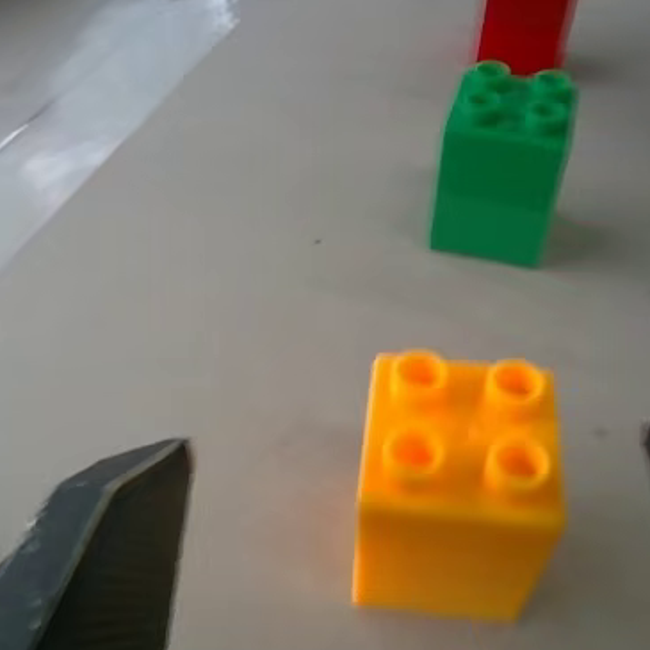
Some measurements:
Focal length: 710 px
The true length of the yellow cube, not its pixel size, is 1.8 inches.
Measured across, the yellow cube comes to 1.2 inches.
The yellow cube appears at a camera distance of 4.2 inches.
